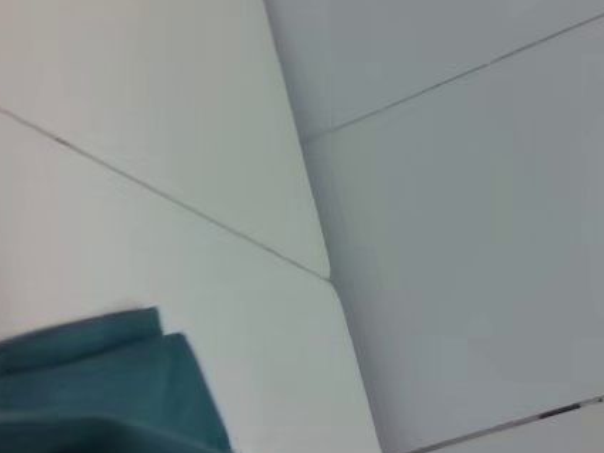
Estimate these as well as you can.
### Now find how far the surface at (402,359) is from the surface at (321,100). (in centimetres)
The distance is about 32.5 cm.

### Using depth, how far is the surface at (590,192) from the surface at (37,382) (centimetres)?
Close to 63.9 cm.

### Depth of the surface at (590,192) from the viewer (centimetres)?
I'd say 89.2 cm.

### In terms of distance from the camera, does the surface at (37,382) exceed the surface at (364,273)? (yes/no)
no

